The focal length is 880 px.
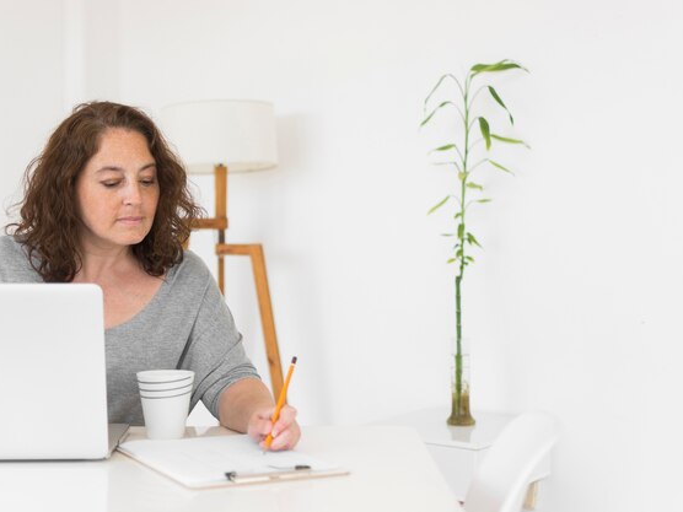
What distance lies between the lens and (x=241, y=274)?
3589 millimetres

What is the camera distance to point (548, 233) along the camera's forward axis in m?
2.68

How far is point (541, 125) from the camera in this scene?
2.67 metres

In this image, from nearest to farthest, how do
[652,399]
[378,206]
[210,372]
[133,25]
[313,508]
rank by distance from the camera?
[313,508] → [210,372] → [652,399] → [378,206] → [133,25]

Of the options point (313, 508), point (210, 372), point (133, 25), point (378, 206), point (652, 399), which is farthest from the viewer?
point (133, 25)

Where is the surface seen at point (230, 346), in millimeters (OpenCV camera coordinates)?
(-213, 174, 1687)

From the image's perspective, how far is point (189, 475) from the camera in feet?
3.47

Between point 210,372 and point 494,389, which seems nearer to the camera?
point 210,372

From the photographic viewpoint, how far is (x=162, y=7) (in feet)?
12.5

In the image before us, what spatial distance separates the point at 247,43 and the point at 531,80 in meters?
1.30

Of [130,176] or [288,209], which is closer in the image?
[130,176]

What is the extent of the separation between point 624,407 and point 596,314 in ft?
0.90

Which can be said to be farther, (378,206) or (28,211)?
(378,206)

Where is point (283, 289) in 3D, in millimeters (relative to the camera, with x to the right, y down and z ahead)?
(-226, 128, 3402)

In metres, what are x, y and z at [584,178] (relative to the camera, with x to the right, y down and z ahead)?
(0.72, -0.23, 2.61)

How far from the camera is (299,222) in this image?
10.9 ft

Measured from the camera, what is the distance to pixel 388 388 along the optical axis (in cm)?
307

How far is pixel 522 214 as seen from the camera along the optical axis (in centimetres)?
272

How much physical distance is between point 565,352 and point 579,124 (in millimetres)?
684

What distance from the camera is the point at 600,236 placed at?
2588 millimetres

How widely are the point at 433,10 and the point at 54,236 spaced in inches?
66.3

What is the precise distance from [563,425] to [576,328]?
0.30 meters

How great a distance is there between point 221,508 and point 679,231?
1858 millimetres
